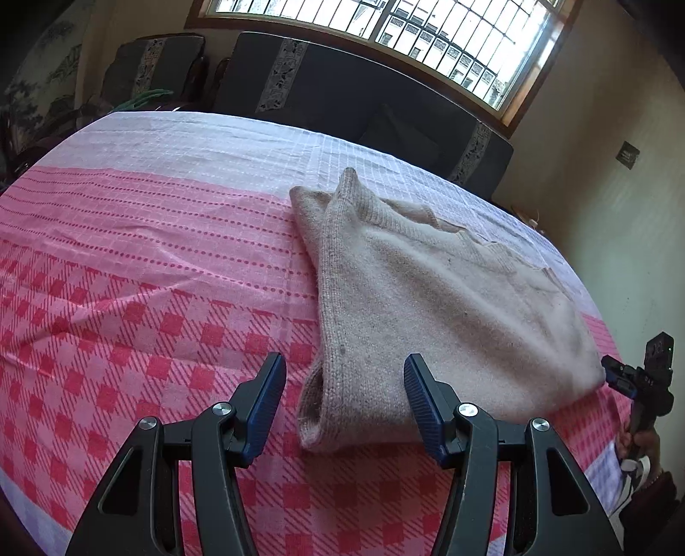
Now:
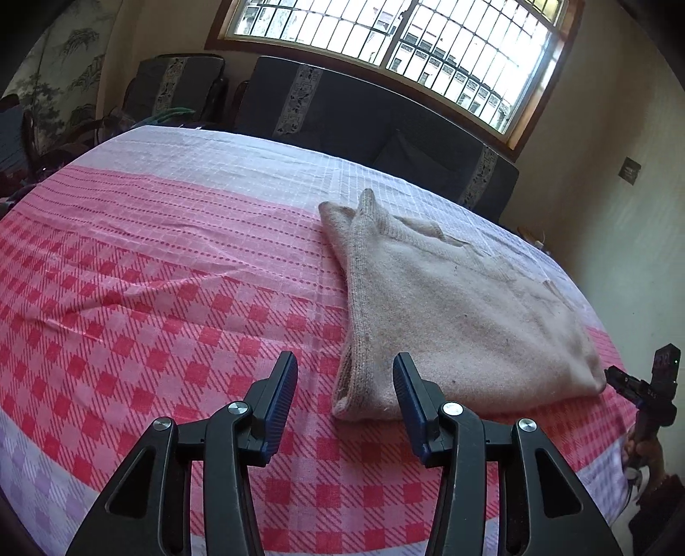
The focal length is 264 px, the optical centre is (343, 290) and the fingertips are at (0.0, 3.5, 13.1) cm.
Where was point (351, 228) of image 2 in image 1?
[325, 215]
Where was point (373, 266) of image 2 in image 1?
[351, 261]
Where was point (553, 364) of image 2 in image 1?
[556, 373]
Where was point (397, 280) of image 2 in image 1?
[381, 277]
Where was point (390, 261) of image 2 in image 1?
[372, 253]
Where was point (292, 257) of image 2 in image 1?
[256, 257]
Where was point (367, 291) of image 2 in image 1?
[342, 294]
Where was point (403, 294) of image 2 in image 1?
[388, 293]
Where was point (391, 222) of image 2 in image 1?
[375, 206]
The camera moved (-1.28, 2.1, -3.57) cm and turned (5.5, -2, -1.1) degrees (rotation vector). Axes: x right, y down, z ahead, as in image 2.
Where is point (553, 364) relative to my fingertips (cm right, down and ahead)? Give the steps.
Same point in image 1: (556, 373)
Lens distortion: too large to triangulate
Depth ≈ 19.6 cm
Right of the camera ≈ 21.3 cm
Down from the camera ≈ 7.5 cm
From the fingertips = (right, down, depth) - fingertips = (21.3, 7.5, 19.6) - (0.0, 3.5, 13.1) = (21.3, 4.0, 6.5) cm
Between the fingers? no
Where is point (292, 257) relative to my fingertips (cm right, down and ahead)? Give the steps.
Same point in image 1: (256, 257)
Lens distortion: too large to triangulate
Depth ≈ 22.2 cm
Right of the camera = (x - centre x) × depth / focal length = (292 - 343) × 22.2 / 264 = -4.3 cm
Down from the camera = (y - centre y) × depth / focal length = (257 - 290) × 22.2 / 264 = -2.8 cm
From the fingertips = (right, down, depth) - fingertips = (-4.3, -2.8, 22.2) - (0.0, 3.5, 13.1) = (-4.3, -6.3, 9.1) cm
Between the fingers? no
